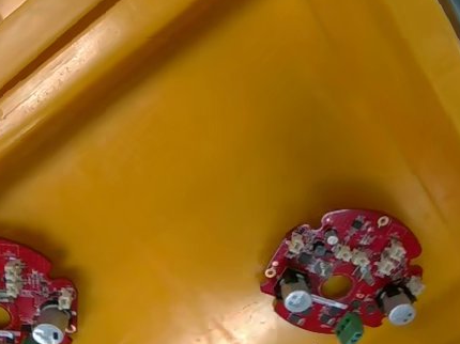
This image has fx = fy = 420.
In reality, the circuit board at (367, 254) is 88 millimeters wide.
